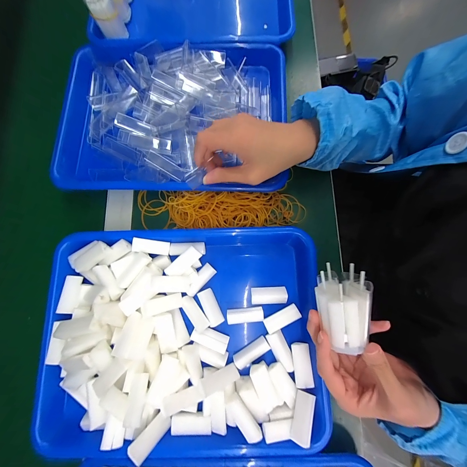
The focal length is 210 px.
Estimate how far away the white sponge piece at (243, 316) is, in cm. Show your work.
Opposite edges: (226, 317), (263, 313)
Physical span ~ 4.8 cm
Span in the image = sqrt((263 - 226)**2 + (317 - 313)**2) = 37 px
Distance from the camera = focal length * physical span / span in the image = 210 * 4.8 / 37 = 27.2 cm
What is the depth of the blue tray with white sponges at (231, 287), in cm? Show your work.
Opposite edges: (33, 398), (330, 398)
Physical span ~ 35.7 cm
Span in the image = 330 - 33 = 297 px
Distance from the camera = focal length * physical span / span in the image = 210 * 35.7 / 297 = 25.2 cm
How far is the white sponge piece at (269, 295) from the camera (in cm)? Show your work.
Opposite edges: (251, 296), (288, 295)
Physical span ~ 4.8 cm
Span in the image = sqrt((288 - 251)**2 + (296 - 295)**2) = 37 px
Distance from the camera = focal length * physical span / span in the image = 210 * 4.8 / 37 = 27.2 cm
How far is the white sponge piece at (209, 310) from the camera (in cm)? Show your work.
Opposite edges: (203, 290), (218, 325)
Physical span ~ 4.9 cm
Span in the image = sqrt((218 - 203)**2 + (325 - 290)**2) = 38 px
Distance from the camera = focal length * physical span / span in the image = 210 * 4.9 / 38 = 27.1 cm
